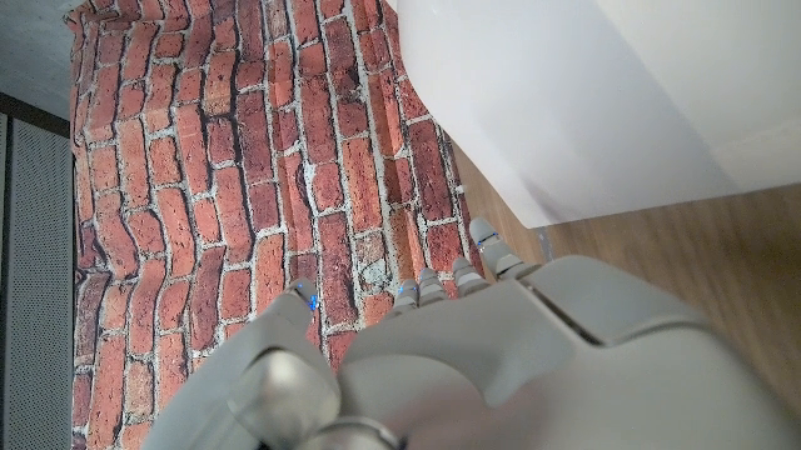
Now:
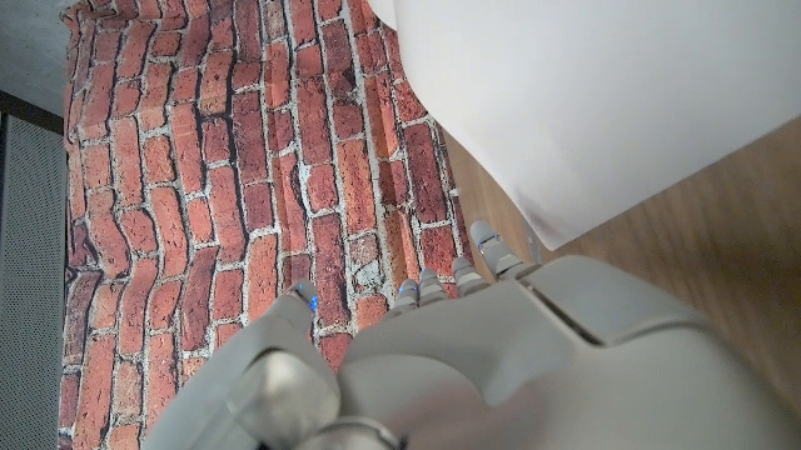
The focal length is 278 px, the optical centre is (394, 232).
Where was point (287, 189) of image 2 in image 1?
[292, 188]
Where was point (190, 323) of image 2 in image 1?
[199, 322]
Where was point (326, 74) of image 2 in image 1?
[329, 72]
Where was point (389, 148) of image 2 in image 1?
[394, 145]
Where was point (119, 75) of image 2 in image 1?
[124, 77]
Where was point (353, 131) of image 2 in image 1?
[358, 130]
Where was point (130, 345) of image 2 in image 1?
[140, 345]
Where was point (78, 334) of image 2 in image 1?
[89, 335]
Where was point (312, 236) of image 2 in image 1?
[318, 235]
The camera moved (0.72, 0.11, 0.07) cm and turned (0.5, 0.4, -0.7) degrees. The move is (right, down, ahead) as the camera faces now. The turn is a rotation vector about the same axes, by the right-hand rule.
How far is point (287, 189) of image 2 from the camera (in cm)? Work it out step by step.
Match in image 1: (292, 188)
Lens distortion: small
With the camera's turn undone = (292, 188) rotated by (-0.5, -0.4, 0.7) degrees = (290, 189)
Shift in x = 290 - 287 = 3 px, too small to triangulate
Depth by eye: about 55.9 cm
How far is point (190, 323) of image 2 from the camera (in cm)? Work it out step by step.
Match in image 1: (199, 322)
Lens distortion: small
With the camera's turn undone = (199, 322) rotated by (-0.5, -0.4, 0.7) degrees = (194, 323)
Shift in x = 194 - 190 = 4 px, too small to triangulate
Depth by eye: about 52.2 cm
